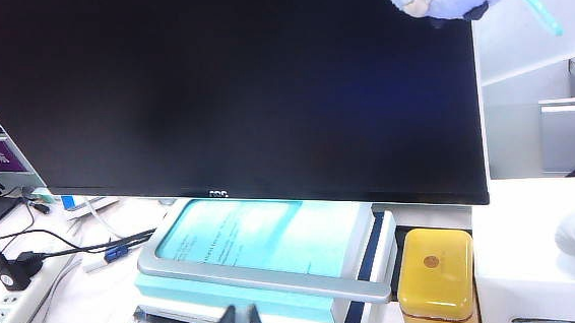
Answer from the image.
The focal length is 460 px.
Q1. Nudging the monitor sideways with fingers on its right side in the camera's view: toward the gripper or away from the gripper?
A1. away from the gripper

Q2. Suppose the picture were reflected as in a mirror. Where would the gripper sit relative to the monitor, left or right?
A2. left

Q3. Would turning the camera right reduce the error in centring the yellow tin at [437, 300]?
A3. yes

